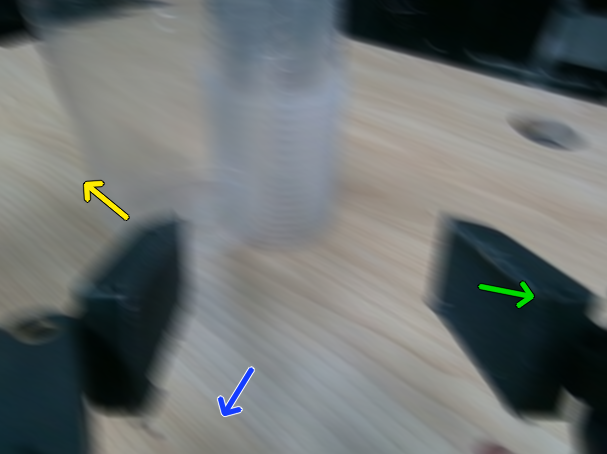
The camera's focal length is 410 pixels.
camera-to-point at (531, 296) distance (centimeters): 7.2
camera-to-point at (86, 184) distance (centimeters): 27.5
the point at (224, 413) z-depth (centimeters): 16.9
